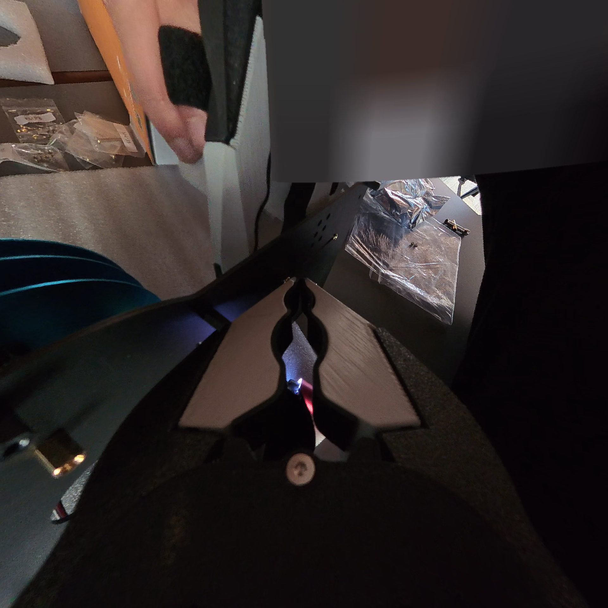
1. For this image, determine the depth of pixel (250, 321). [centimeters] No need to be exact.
10 cm
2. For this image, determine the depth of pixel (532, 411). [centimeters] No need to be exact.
19 cm
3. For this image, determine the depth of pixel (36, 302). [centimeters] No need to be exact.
9 cm
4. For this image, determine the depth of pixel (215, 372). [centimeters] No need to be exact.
8 cm
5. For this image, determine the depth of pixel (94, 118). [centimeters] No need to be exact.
25 cm
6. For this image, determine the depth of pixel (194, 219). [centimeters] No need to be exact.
26 cm
